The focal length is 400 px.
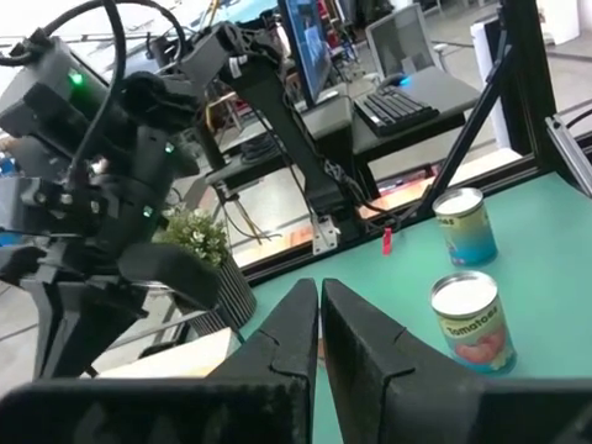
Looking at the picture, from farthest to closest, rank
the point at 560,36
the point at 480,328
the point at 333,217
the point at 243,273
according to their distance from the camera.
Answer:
the point at 560,36, the point at 243,273, the point at 333,217, the point at 480,328

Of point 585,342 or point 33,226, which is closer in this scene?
point 33,226

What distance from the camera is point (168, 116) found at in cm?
32.9

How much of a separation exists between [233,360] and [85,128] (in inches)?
10.25

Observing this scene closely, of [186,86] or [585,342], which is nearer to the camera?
[186,86]

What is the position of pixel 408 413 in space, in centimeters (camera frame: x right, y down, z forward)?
(1.4, 2.4, 5.1)

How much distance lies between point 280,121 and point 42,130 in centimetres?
39.3

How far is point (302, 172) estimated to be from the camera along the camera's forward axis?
68.0cm

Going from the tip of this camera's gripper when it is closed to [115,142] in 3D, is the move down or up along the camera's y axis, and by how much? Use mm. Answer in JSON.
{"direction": "up", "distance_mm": 79}

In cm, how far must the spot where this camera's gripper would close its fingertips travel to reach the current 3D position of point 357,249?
67.7

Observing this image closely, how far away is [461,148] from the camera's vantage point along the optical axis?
0.704 meters

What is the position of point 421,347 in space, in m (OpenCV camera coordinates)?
(0.021, 0.021, 0.068)

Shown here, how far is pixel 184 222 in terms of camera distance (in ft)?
2.204

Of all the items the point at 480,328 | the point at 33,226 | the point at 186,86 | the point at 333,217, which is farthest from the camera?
the point at 333,217

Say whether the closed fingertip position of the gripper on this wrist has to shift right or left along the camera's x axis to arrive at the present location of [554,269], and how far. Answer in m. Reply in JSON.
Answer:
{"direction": "right", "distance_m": 0.331}

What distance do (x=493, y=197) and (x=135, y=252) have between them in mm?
667

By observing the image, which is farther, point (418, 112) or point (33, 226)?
point (418, 112)

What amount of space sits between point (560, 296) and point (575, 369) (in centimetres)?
11.1

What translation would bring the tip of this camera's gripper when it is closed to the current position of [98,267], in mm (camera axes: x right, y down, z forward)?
(-144, 11, 162)

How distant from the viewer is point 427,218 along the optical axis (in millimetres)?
762

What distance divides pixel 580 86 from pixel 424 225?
3231 millimetres

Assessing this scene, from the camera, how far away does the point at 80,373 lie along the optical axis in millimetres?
259

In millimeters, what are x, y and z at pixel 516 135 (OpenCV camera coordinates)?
(403, -160, 744)

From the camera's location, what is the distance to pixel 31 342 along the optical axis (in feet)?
10.759

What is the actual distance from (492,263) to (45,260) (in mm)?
558

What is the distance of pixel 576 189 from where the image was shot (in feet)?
2.136

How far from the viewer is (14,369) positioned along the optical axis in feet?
9.752
